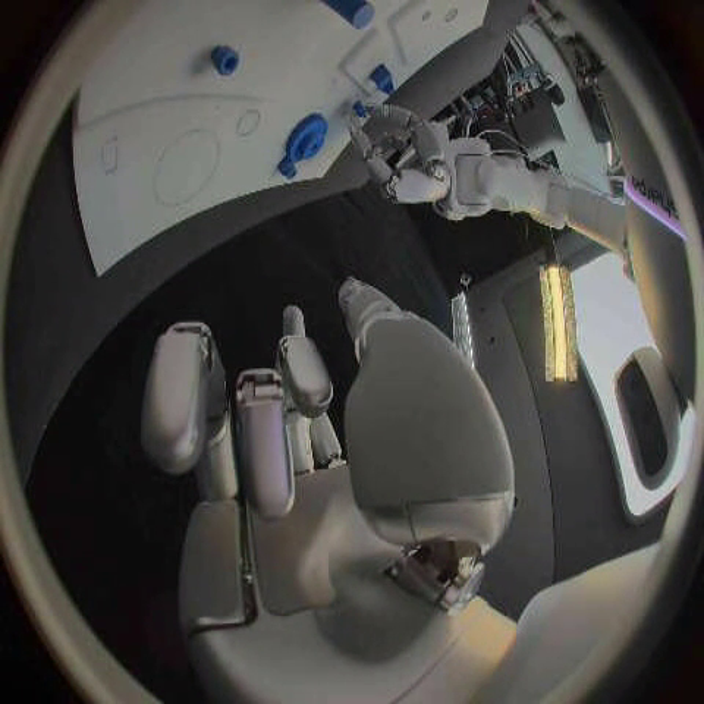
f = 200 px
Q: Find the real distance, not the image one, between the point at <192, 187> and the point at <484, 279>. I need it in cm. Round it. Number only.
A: 342
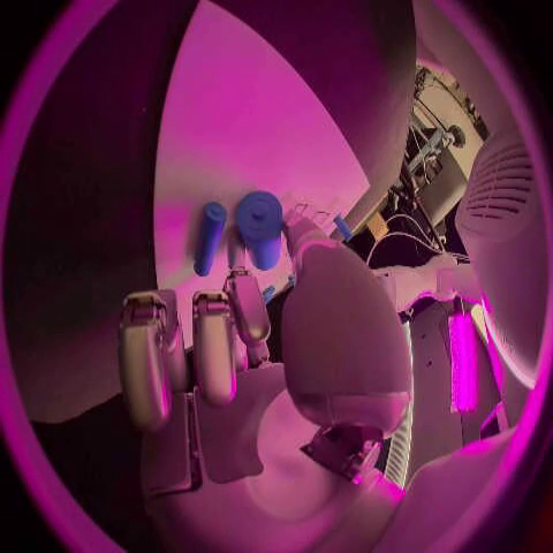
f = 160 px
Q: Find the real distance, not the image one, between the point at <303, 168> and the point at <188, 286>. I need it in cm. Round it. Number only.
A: 14
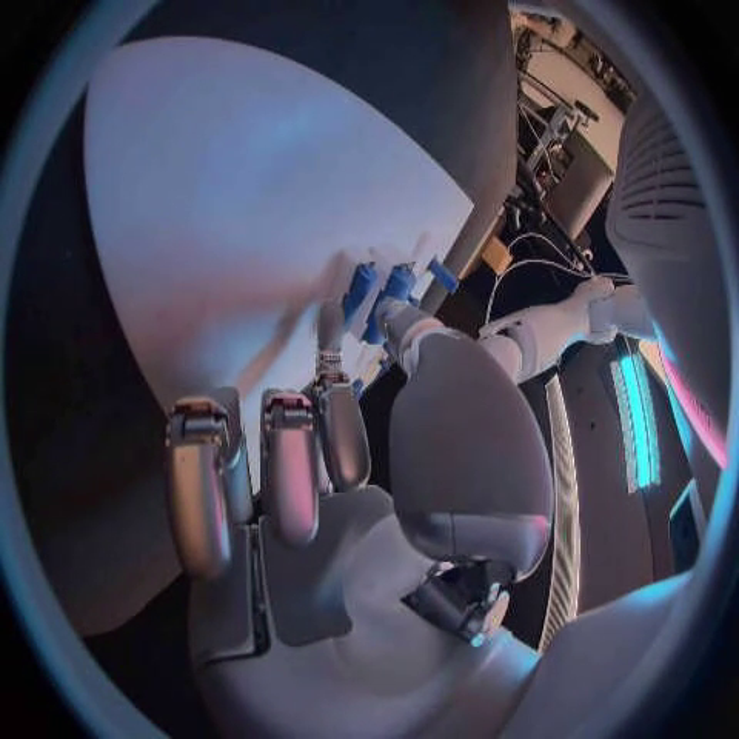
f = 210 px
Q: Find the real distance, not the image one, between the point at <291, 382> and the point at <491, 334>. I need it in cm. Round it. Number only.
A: 38
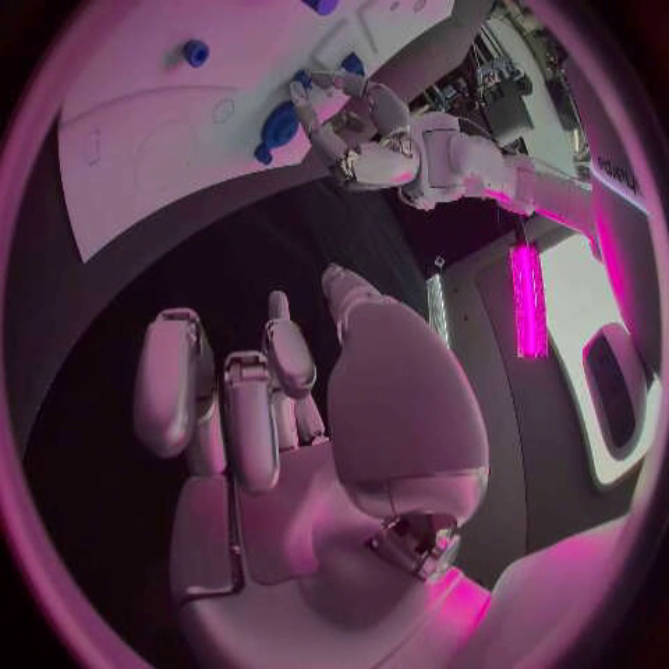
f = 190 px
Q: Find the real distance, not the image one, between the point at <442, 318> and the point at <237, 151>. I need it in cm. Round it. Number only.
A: 273
